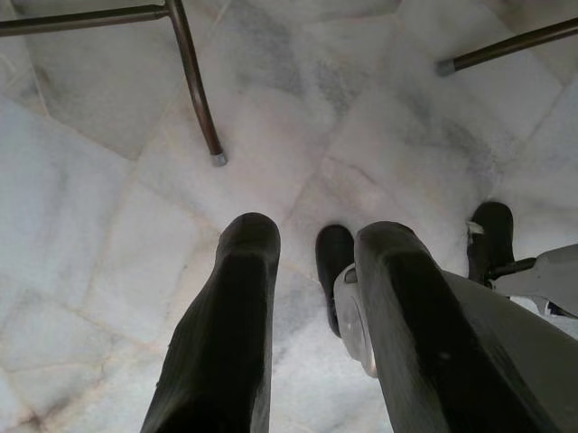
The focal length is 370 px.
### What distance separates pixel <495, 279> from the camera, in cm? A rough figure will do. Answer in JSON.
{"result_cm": 59}

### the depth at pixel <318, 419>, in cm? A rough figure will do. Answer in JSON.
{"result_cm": 65}

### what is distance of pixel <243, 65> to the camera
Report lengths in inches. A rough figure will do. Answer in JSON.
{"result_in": 25}

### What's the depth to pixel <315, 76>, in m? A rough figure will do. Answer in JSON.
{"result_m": 0.62}

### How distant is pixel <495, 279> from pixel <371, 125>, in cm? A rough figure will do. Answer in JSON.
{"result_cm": 32}

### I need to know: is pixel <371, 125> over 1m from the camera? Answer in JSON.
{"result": false}

